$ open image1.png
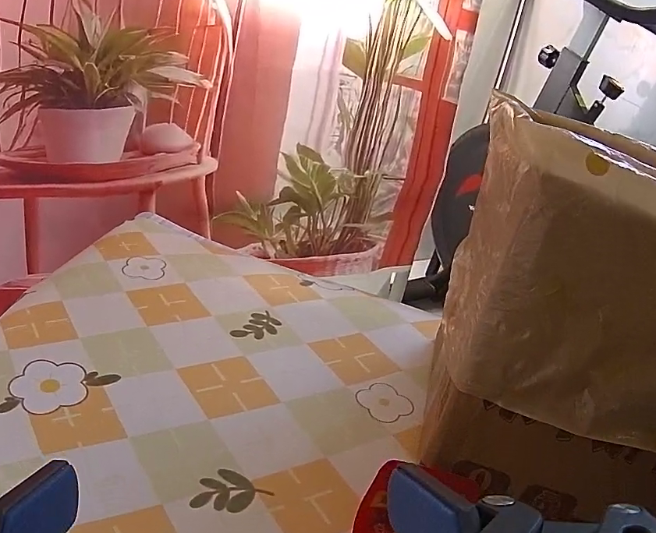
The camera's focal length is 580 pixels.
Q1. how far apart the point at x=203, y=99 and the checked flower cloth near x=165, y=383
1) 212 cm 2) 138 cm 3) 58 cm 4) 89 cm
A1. 3

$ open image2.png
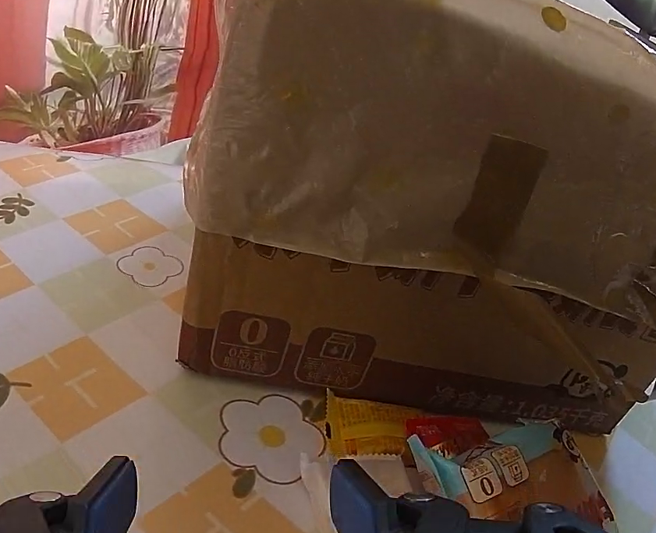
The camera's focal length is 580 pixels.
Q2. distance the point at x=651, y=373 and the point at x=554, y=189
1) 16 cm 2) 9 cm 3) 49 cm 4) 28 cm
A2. 1

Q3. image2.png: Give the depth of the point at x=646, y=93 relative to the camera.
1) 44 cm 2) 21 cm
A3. 2

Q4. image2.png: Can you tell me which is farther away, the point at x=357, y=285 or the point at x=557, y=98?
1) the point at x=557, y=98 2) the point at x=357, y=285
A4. 2

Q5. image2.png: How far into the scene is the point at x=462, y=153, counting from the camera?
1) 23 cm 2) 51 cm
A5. 1

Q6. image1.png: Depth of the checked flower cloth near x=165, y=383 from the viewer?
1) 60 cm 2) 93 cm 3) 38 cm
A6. 3

